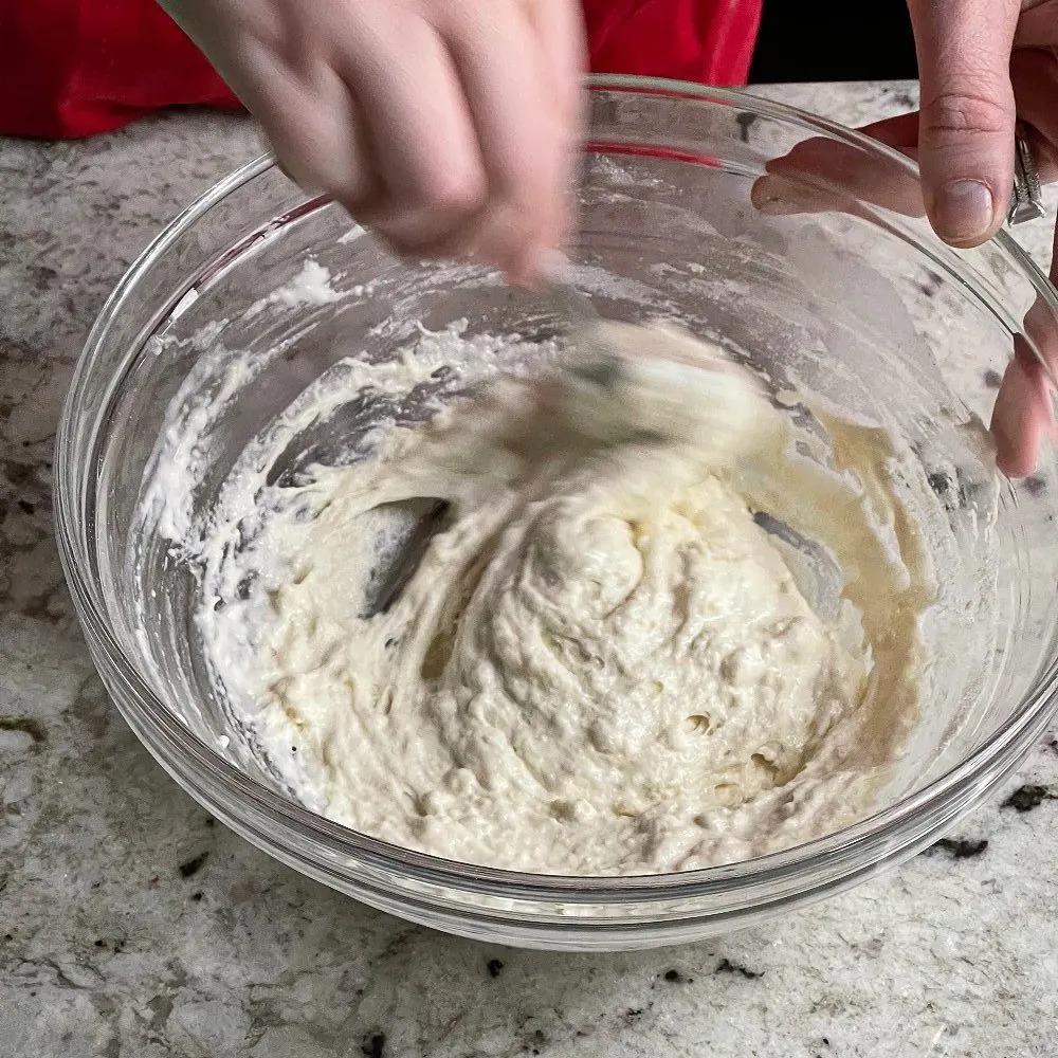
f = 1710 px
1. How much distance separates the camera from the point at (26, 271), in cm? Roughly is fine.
43 cm.
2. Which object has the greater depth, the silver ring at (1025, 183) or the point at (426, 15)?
The silver ring at (1025, 183).
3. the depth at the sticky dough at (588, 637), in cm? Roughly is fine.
39 cm.
